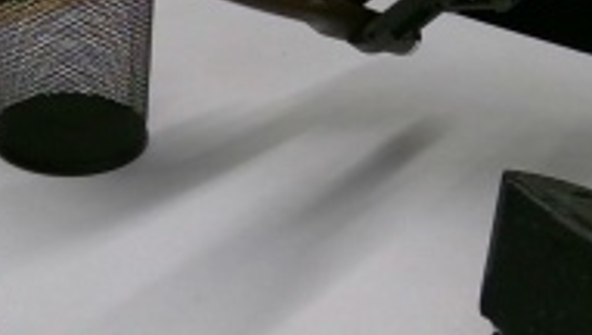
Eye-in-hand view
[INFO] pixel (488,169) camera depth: 15.7 inches
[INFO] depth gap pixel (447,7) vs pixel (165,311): 3.1 inches
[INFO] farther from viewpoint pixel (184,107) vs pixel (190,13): pixel (190,13)
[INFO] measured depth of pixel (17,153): 12.4 inches
